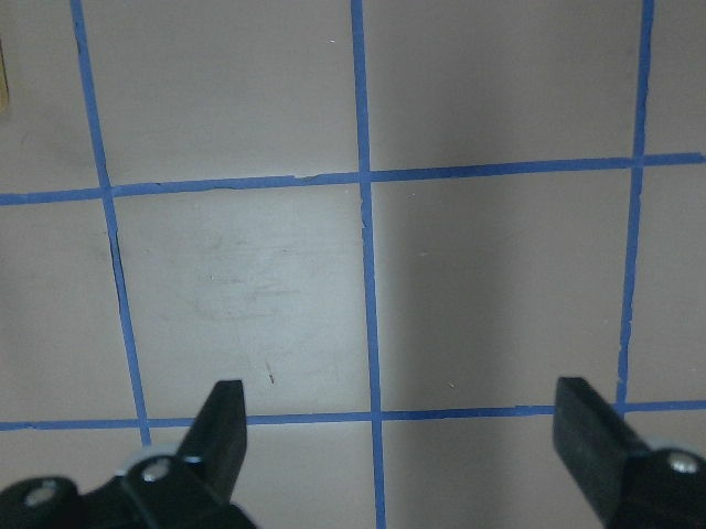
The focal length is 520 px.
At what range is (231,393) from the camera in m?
0.13

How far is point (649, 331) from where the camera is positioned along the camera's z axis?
0.49 m

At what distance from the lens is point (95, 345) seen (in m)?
0.51

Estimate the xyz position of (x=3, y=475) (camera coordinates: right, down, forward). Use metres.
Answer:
(-0.385, 0.229, 0.551)

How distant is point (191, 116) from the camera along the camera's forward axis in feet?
1.51

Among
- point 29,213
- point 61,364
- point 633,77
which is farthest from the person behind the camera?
point 61,364

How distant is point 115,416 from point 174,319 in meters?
0.13

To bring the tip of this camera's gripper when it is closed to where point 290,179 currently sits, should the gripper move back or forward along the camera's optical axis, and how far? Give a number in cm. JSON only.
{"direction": "forward", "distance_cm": 30.9}

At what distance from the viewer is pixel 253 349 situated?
0.51m

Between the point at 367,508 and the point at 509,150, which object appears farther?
the point at 367,508

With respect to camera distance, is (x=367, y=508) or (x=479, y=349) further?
(x=367, y=508)

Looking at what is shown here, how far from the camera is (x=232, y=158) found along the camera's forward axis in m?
0.47

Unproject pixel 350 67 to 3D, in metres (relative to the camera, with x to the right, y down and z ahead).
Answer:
(-0.010, -0.169, 0.445)

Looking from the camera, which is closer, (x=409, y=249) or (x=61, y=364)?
(x=409, y=249)

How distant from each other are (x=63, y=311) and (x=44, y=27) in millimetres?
261

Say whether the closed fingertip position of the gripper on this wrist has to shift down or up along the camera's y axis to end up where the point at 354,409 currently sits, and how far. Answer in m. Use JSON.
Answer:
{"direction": "down", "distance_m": 0.109}

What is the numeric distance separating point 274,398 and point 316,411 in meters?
0.04

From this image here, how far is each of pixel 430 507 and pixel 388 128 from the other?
0.39 metres

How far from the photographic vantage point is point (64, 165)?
1.552 ft

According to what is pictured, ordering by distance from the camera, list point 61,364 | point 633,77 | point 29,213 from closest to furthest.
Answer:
point 633,77
point 29,213
point 61,364

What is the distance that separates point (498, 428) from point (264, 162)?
34.5 centimetres

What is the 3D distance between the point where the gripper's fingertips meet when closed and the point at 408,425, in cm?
38.4

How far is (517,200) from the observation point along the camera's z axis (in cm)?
46.5

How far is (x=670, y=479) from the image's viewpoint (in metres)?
0.09

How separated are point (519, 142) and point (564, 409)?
358mm

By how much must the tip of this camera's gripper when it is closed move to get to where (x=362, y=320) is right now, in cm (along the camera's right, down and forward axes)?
(-1.1, 1.7, 33.7)

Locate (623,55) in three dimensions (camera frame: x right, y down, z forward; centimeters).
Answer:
(22.1, -17.5, 43.4)
